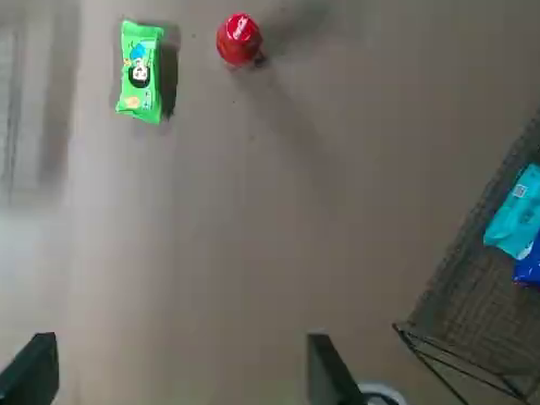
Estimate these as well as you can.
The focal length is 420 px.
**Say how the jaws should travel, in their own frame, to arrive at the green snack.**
Left by 83 millimetres / up by 128 millimetres / forward by 415 millimetres

